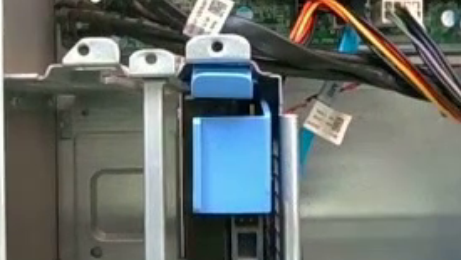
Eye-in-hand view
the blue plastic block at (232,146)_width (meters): 0.02
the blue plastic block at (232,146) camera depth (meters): 0.18
